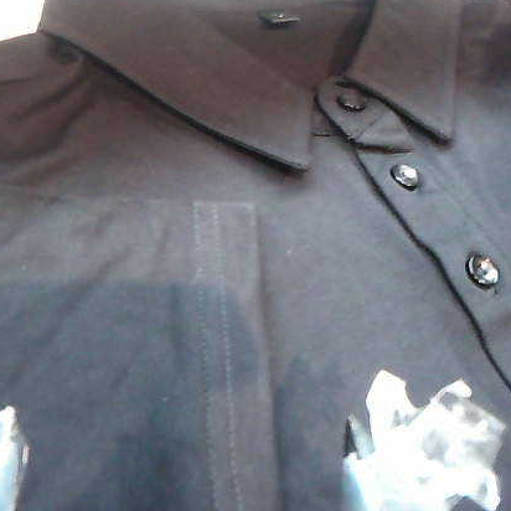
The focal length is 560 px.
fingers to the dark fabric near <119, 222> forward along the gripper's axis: 9cm
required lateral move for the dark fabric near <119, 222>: left
